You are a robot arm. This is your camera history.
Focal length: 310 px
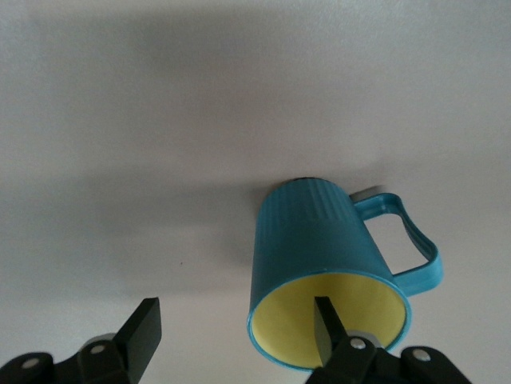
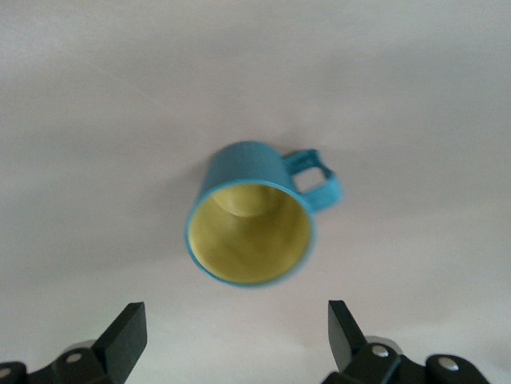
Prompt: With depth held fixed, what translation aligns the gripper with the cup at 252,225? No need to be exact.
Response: Right: 1 centimetre, up: 2 centimetres

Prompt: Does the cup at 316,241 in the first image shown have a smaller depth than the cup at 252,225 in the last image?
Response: Yes

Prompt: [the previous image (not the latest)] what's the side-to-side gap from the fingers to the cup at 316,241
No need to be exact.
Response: Right: 4 centimetres

